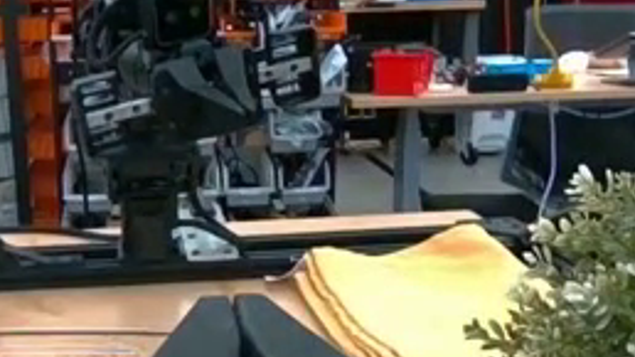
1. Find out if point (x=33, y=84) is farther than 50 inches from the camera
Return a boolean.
True
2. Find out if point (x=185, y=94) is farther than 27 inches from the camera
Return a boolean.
False
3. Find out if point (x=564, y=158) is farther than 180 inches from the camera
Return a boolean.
False
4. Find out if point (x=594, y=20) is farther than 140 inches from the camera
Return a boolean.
False
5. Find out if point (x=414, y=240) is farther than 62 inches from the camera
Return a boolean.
False
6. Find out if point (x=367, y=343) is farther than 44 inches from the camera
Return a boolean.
False
